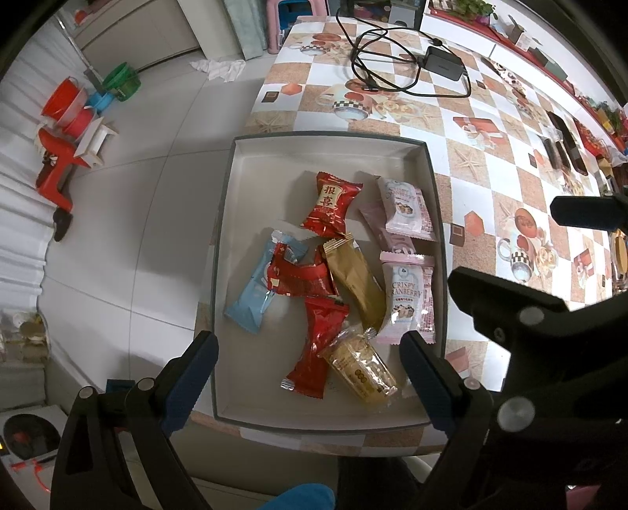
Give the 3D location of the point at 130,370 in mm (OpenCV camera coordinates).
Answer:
(-793, 461, 783)

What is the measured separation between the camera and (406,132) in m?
0.250

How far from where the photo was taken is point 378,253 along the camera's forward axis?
0.226 metres

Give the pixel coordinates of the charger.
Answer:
[444, 63]

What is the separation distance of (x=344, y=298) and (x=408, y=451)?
195 mm

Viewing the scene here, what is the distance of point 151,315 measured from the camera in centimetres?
81.1

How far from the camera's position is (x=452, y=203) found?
0.770ft

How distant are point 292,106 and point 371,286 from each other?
247 mm

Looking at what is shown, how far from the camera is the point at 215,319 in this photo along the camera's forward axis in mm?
200

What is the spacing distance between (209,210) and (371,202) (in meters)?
0.776

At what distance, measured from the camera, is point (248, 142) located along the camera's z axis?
0.228m

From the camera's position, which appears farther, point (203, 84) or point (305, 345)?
point (203, 84)

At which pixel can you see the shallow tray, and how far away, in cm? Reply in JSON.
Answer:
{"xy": [275, 149], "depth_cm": 24.2}

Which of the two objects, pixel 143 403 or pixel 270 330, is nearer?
pixel 143 403

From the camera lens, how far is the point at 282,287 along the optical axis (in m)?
0.209

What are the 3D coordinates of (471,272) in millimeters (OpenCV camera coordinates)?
(57, 2, 71)

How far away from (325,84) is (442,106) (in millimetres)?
177

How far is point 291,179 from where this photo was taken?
9.62 inches

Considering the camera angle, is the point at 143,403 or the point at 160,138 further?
the point at 160,138
